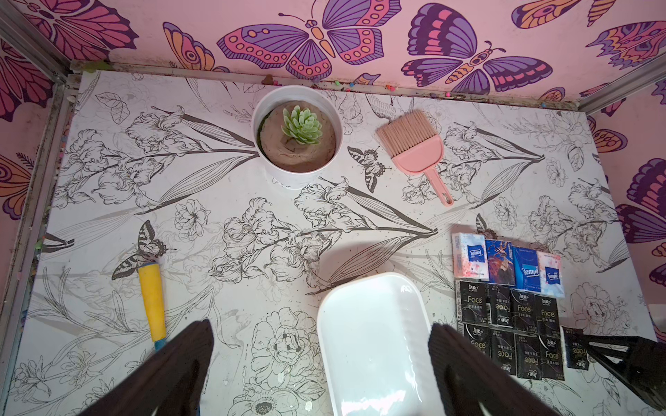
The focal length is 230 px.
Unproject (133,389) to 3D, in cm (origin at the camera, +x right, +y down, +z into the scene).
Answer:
(-4.9, 4.5, 6.0)

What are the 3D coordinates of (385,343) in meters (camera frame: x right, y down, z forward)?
(0.102, 0.215, 0.386)

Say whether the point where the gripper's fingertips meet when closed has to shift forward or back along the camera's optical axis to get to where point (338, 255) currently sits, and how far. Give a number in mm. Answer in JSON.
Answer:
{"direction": "forward", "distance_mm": 313}

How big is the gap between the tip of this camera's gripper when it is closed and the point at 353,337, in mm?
327

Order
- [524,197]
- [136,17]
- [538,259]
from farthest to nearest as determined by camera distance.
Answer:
1. [524,197]
2. [538,259]
3. [136,17]

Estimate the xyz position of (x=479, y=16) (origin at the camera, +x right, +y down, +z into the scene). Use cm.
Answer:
(26.4, -29.8, 39.6)

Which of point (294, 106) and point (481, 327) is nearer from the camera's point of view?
point (294, 106)

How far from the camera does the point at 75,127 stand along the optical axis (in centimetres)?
39.1

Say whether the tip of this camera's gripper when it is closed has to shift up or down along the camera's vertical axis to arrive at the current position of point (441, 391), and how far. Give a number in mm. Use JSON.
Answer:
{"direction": "down", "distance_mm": 17}

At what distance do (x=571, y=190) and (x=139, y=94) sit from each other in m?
0.900

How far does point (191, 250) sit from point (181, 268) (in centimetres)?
2.9

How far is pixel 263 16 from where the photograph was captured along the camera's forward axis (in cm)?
38.5

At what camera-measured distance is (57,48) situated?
419 mm

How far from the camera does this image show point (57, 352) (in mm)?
319

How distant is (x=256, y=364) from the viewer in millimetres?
352

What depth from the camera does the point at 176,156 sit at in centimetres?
40.5

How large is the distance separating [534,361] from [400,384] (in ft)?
0.762

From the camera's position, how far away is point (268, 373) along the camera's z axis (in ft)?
1.155

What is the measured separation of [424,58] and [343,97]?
17.5cm

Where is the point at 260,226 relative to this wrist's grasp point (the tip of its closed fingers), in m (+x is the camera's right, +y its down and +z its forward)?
(-0.110, -0.015, 0.305)

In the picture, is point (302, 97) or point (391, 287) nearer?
point (302, 97)

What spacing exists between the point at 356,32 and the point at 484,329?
1.736 feet

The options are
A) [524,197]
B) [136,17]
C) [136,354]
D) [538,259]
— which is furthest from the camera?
[524,197]

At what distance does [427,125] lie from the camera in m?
0.489

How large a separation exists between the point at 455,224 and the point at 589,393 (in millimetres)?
362

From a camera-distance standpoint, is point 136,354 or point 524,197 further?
point 524,197

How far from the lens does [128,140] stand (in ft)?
1.309
